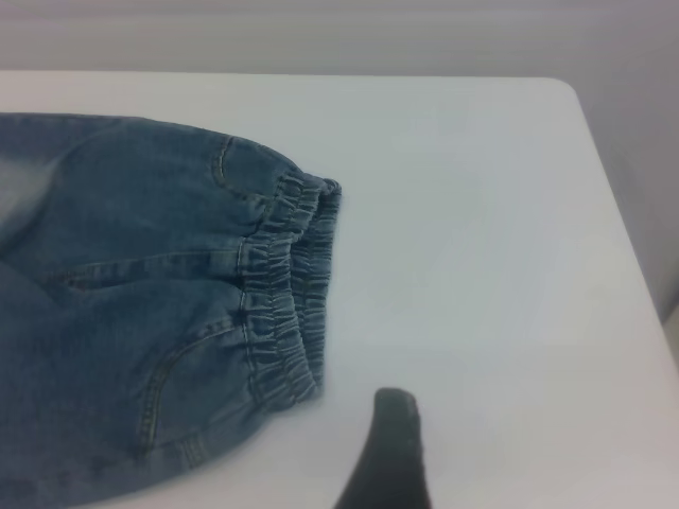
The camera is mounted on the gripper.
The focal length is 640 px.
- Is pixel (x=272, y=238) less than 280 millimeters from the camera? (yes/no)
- No
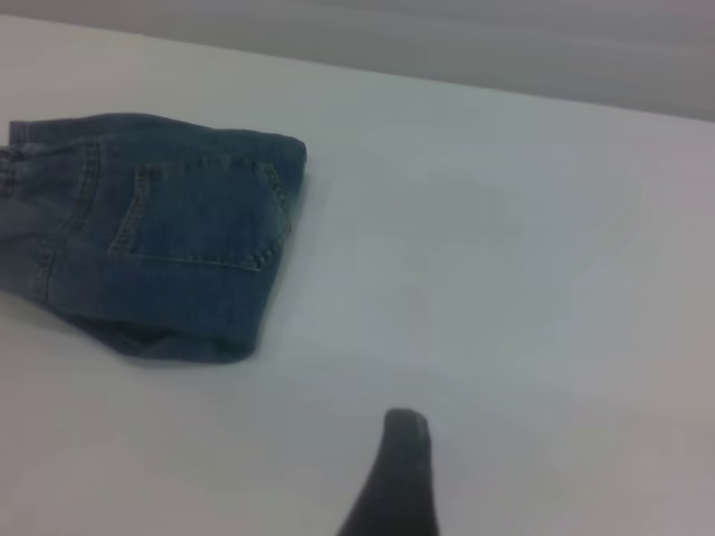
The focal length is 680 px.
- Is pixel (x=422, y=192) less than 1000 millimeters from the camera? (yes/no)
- Yes
